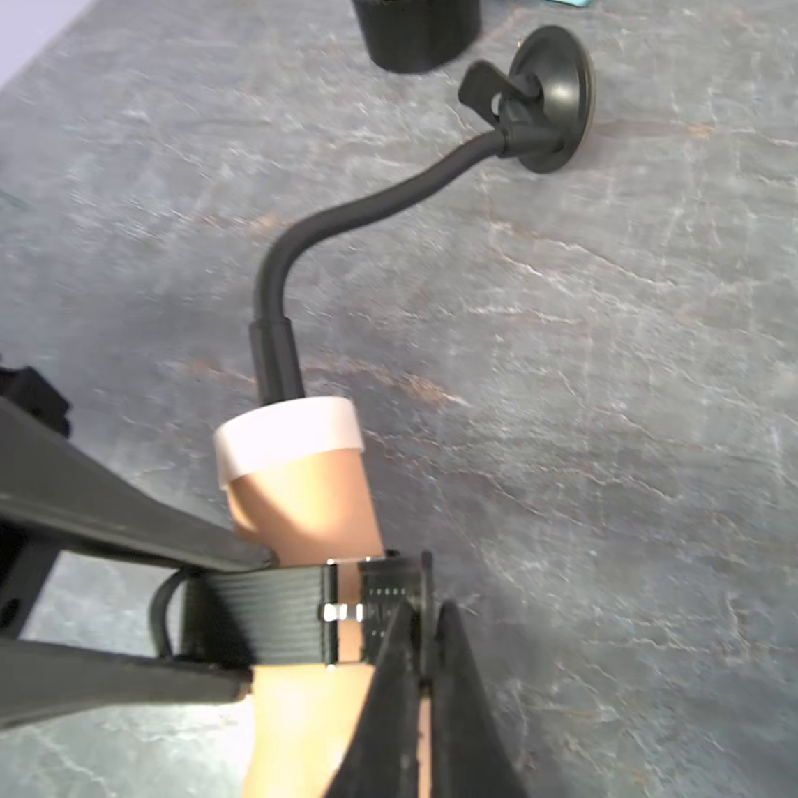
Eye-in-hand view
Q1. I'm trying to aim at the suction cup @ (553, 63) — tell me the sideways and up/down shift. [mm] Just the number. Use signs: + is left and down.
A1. (-70, -112)

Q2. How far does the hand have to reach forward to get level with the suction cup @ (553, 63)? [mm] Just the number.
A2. 234

